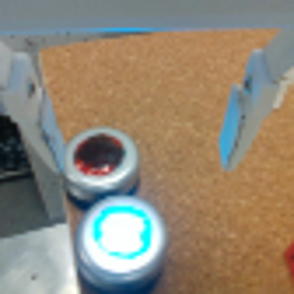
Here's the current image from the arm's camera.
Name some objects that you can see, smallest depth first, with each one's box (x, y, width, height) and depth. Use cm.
1. glowing blue button: [94, 206, 56, 53], 26.1 cm
2. red object: [74, 133, 48, 42], 30.4 cm
3. black keyboard: [0, 116, 32, 62], 172.5 cm

